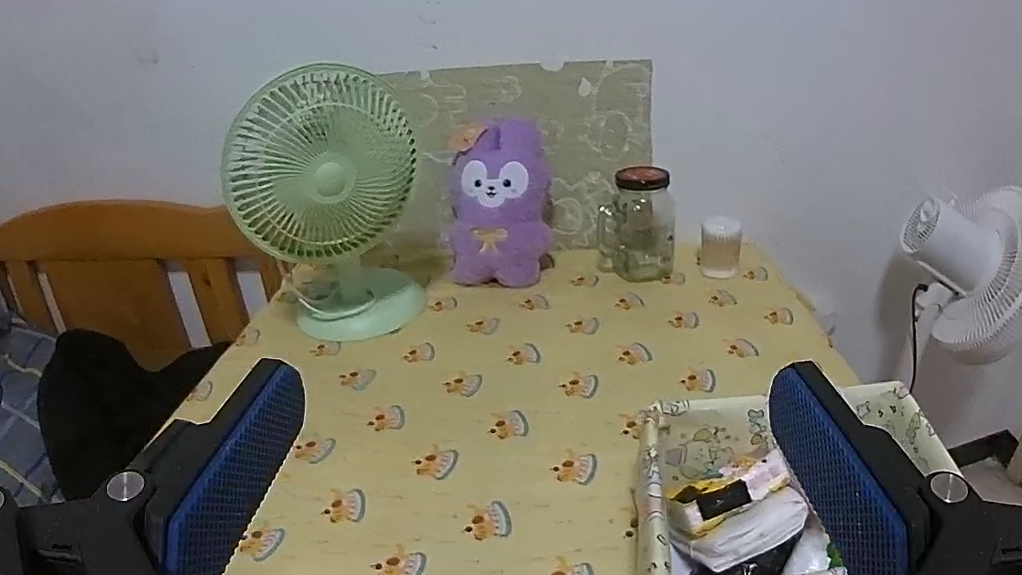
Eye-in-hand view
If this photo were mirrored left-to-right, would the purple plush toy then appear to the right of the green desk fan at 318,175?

No

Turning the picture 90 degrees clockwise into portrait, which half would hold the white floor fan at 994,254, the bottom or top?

Bottom

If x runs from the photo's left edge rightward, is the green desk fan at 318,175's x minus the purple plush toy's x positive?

No

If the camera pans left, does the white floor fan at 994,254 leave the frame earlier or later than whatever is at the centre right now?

Earlier

